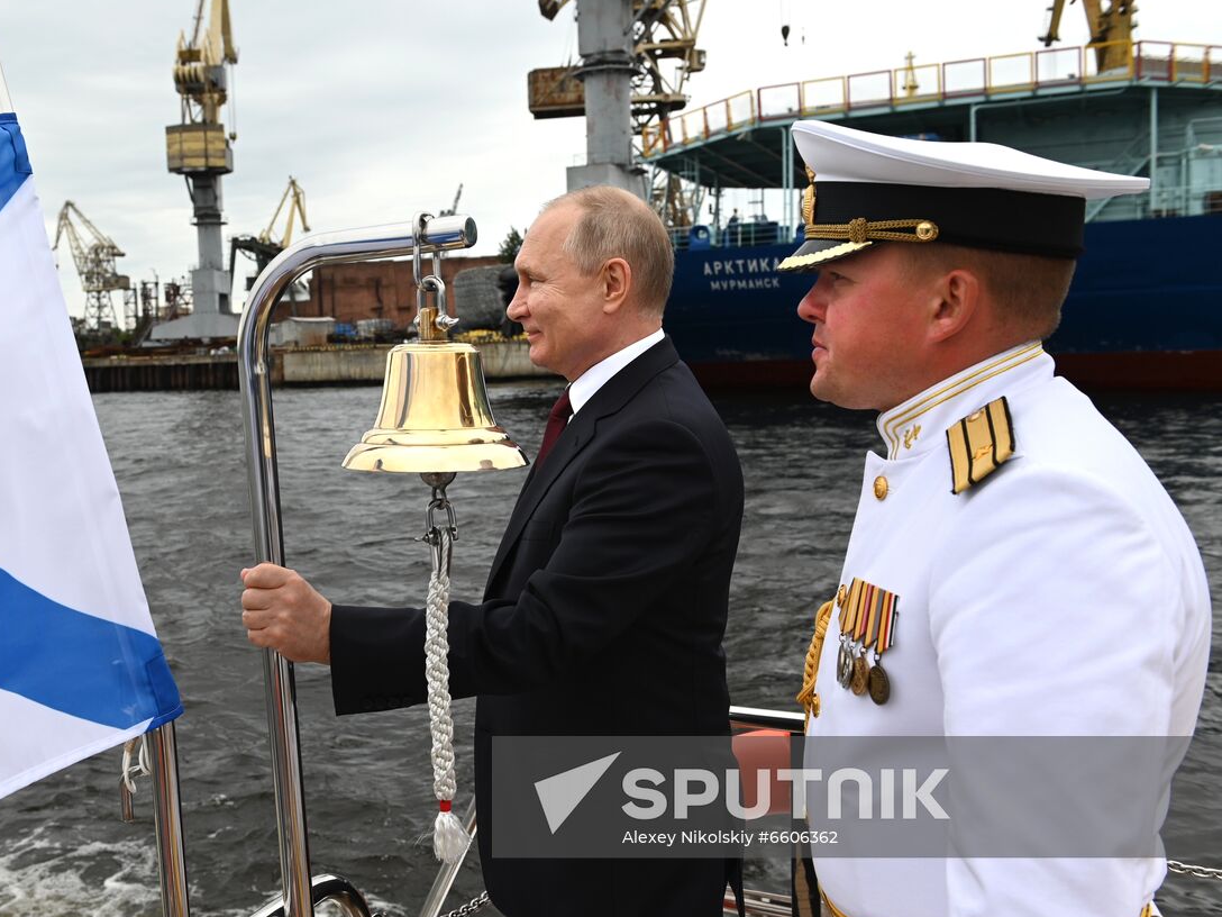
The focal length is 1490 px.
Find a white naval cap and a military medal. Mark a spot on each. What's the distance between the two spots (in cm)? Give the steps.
White naval cap: pixel (938, 197), depth ≈ 132.4 cm
Military medal: pixel (865, 638), depth ≈ 133.2 cm
Gap in the image plane ≈ 40.0 cm
Depth gap = 133.2 − 132.4 = 0.8 cm
Total distance = √(gap in the image plane² + depth gap²) = √(40.0² + 0.8²) = 40.0 cm
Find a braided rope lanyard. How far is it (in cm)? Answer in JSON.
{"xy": [439, 672], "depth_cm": 153.0}
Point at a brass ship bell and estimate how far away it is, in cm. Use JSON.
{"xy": [435, 406], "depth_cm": 159.3}
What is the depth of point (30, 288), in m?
1.498
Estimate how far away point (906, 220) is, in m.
1.334
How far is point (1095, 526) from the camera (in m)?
1.152
